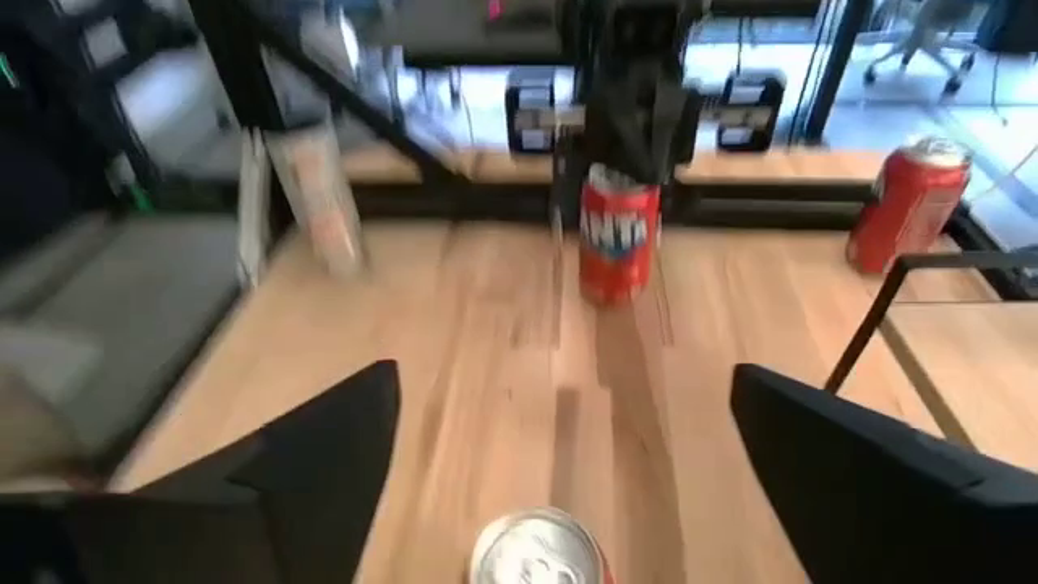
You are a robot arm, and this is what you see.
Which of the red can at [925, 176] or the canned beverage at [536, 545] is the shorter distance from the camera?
canned beverage

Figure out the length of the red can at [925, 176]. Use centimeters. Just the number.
12.6

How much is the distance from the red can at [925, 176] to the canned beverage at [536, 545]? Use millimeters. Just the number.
443

